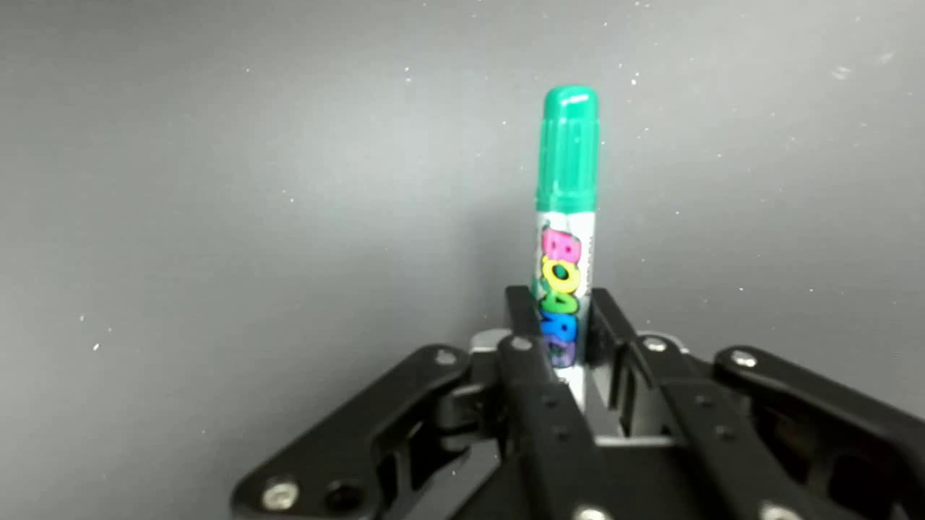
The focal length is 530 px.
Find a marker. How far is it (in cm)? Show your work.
Position in the image: (569, 136)
Endpoints: (536, 245), (592, 248)
Apparent span = √((592 − 536)² + (248 − 245)²) = 56 px
Real span ≈ 1.6 cm
Distance = focal length × real span / apparent span = 530 × 1.6 / 56 = 15.1 cm
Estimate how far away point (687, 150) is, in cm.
26.1
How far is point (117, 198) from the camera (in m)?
0.220
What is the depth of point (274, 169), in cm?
23.0
